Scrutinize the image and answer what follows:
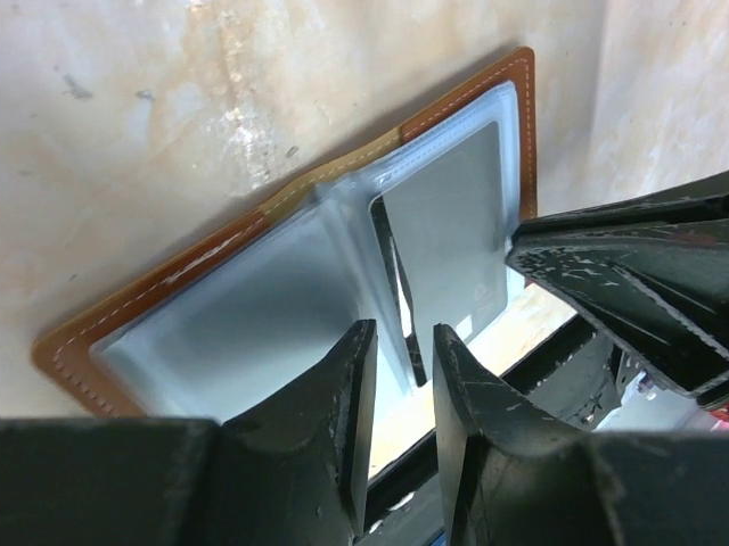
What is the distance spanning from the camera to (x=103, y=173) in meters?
0.102

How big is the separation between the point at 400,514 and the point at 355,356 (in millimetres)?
165

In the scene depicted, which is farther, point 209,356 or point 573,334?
point 573,334

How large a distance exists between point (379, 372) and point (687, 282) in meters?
0.105

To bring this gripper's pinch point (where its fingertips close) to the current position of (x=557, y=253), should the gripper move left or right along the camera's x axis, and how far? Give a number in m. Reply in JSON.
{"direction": "right", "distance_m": 0.055}

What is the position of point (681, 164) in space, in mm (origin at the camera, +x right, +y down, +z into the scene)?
(189, -65, 277)

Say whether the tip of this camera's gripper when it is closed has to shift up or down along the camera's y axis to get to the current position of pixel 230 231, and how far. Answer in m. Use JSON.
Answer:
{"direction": "up", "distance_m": 0.029}

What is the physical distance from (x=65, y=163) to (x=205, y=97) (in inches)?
1.18

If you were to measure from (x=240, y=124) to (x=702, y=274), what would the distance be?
0.466 feet

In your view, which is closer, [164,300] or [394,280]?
[164,300]

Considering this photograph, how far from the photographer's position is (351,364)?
0.110m

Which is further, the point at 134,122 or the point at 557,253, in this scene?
the point at 557,253

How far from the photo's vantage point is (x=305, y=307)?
13.7 cm

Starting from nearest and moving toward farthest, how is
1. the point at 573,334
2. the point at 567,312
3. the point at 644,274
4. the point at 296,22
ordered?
the point at 296,22, the point at 644,274, the point at 567,312, the point at 573,334

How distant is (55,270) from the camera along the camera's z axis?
105 mm

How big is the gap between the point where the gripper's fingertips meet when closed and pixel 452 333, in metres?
0.020

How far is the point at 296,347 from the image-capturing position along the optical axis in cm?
14.1

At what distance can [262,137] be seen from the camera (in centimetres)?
11.9

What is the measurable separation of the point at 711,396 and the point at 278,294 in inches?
5.81

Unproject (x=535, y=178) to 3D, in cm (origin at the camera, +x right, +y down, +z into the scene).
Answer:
(6.7, -3.7, 18.7)

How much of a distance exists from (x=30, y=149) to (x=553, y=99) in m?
0.162

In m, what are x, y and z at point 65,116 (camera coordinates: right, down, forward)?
(-0.055, -0.029, 0.095)

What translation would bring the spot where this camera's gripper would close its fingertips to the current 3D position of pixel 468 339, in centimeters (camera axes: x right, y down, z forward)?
(3.1, 0.8, 4.9)

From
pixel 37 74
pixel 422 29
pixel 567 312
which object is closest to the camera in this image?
pixel 37 74

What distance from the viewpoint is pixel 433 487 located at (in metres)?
0.255

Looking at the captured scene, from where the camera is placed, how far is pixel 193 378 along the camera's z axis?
0.125 meters

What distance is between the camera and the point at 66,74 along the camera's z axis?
3.62 inches
